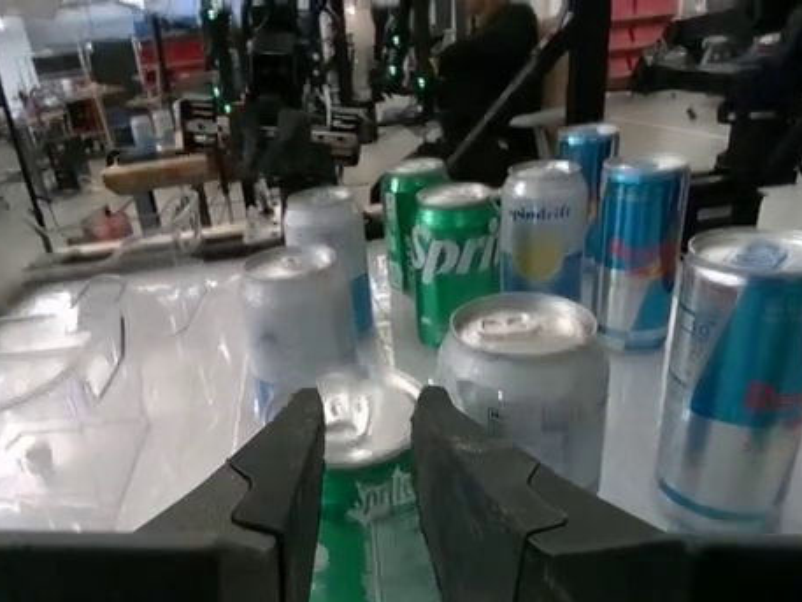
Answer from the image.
The gripper needs to line up with the green can at (453, 236); what side-to-side move does that take in meters?
=> 0.083 metres to the right
The gripper needs to line up with the silver can at (520, 360); what side-to-side move does that take in meters?
=> 0.060 metres to the right
The gripper needs to line up with the silver-and-blue can at (762, 283); what side-to-side move does that take in meters?
=> 0.155 metres to the right
Would moving the gripper 0.19 metres in its pointing direction leave it still before the green can at (453, 236)?
=> yes
